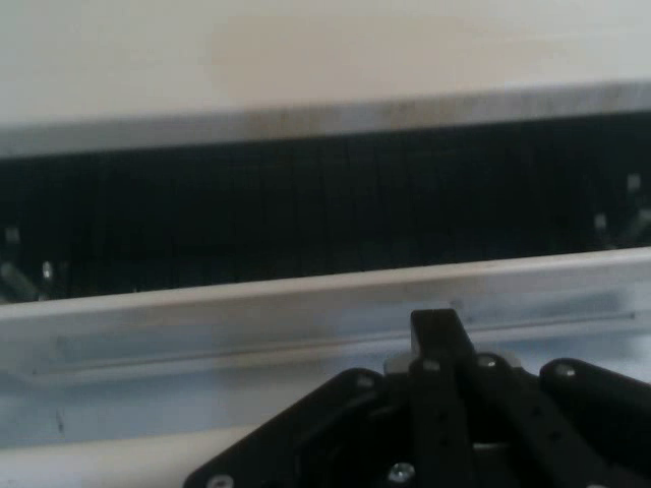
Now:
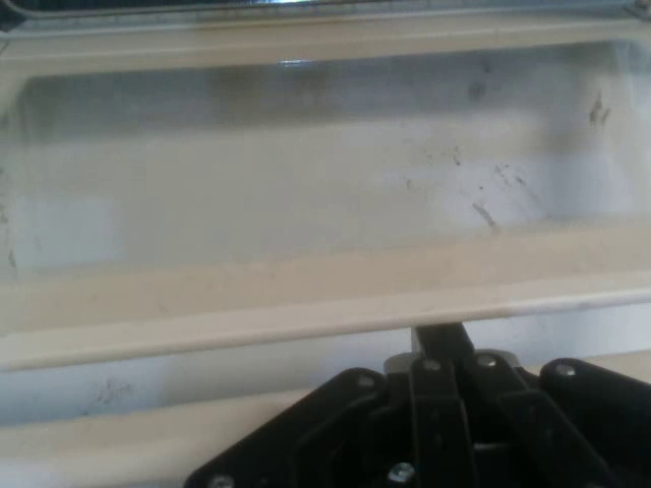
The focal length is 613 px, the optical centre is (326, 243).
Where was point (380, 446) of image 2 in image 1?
moved
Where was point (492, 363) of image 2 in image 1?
on the gripper
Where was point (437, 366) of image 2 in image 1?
on the gripper
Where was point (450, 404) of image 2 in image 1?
on the gripper
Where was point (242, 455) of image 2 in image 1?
on the gripper
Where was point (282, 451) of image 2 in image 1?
on the gripper
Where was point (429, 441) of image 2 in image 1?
on the gripper
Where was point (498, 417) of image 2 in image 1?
on the gripper
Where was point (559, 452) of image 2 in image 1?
on the gripper
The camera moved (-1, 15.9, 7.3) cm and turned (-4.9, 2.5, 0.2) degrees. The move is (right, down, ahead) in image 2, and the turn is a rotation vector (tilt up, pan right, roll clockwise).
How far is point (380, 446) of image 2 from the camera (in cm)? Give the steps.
In image 1: it moved, so can't triangulate
Depth ≈ 13.0 cm
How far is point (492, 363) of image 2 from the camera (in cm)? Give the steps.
In image 1: it moves with the camera, so can't triangulate
Depth ≈ 13.8 cm
